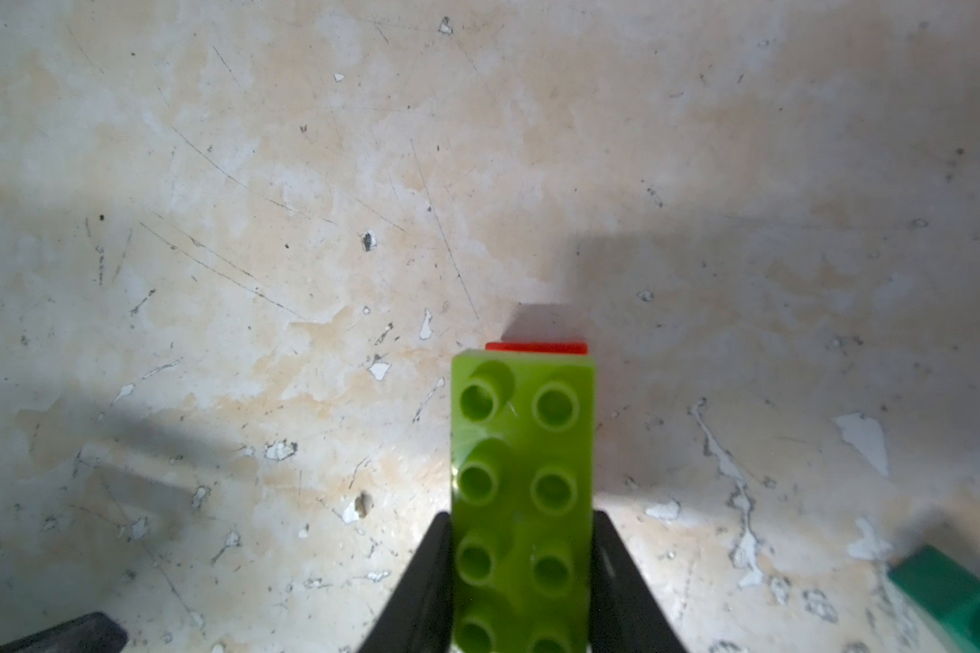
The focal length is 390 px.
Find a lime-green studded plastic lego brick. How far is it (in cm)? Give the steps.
Position in the image: (521, 397)
Edges: (452, 507), (591, 510)
Span in pixels = sqrt((591 - 452)**2 + (510 - 507)**2) = 139 px
Real span ~ 2.8 cm
Distance = focal length * real span / span in pixels = 390 * 2.8 / 139 = 7.9 cm
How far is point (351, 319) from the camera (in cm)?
14.4
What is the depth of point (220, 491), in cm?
15.5
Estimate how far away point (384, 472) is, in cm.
14.2
